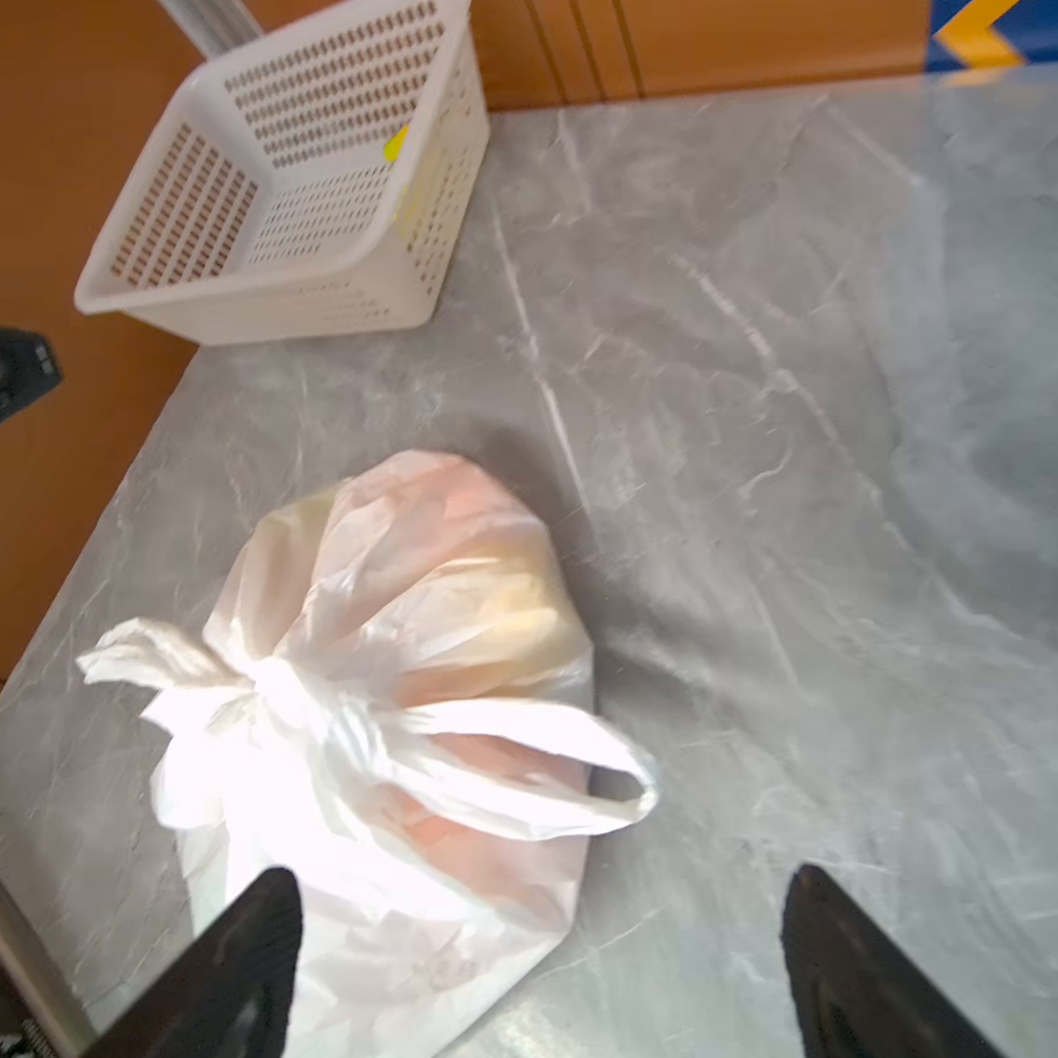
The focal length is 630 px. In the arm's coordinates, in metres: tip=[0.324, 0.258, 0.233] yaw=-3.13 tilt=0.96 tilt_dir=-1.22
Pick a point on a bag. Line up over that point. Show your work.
Bag: at (390, 741)
Going straight down, the gripper lands at: (745, 857)
Offset right in the image ≈ -0.110 m
Offset up in the image ≈ 0.039 m
Image right, in the arm's axes = (cos(yaw), sin(yaw)) = (cos(-3.13), sin(-3.13)) = (-1.000, -0.012)
Image up, in the arm's axes = (-sin(yaw), cos(yaw)) = (0.012, -1.000)
Move = offset right × image right + offset up × image up = -0.110 × (-1.000, -0.012) + 0.039 × (0.012, -1.000) = (0.110, -0.038) m
New position = tip + move = (0.324, 0.258) + (0.110, -0.038) = (0.434, 0.220) m
Length of the move = √(0.110² + (-0.038)²) = 0.116 m
Lined up to begin with (within 0.02 m)? 0.116 ≥ 0.02, so no
